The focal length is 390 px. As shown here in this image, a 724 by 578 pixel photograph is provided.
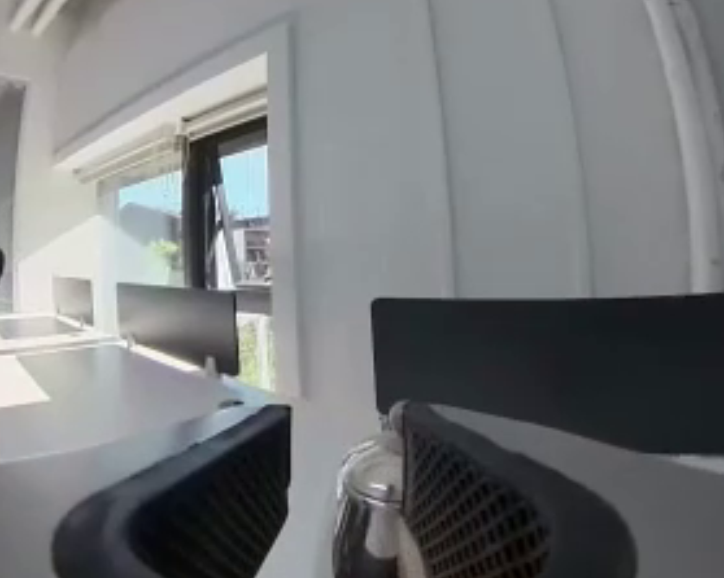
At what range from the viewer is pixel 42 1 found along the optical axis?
1.73m

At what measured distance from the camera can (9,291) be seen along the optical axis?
6.704ft

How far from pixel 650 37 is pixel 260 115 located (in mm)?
1345

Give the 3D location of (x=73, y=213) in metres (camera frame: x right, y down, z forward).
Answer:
(-2.038, -0.465, 2.342)

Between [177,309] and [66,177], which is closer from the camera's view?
[177,309]

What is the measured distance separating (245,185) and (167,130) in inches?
20.82

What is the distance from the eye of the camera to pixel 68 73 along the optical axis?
6.788 feet

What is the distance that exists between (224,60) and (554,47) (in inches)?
43.80

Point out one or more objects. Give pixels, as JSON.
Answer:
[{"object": "kettle", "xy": [362, 555]}]

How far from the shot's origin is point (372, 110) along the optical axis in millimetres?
988

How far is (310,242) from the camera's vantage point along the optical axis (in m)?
1.14

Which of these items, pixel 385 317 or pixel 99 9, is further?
pixel 99 9

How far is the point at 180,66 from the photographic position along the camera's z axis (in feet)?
4.59

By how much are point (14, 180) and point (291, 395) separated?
2.46 m

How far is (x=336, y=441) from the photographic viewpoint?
777mm

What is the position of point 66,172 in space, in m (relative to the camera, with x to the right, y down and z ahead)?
(-2.098, -0.754, 2.265)

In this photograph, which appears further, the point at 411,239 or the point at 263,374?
the point at 263,374

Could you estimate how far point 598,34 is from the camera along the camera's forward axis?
684 millimetres
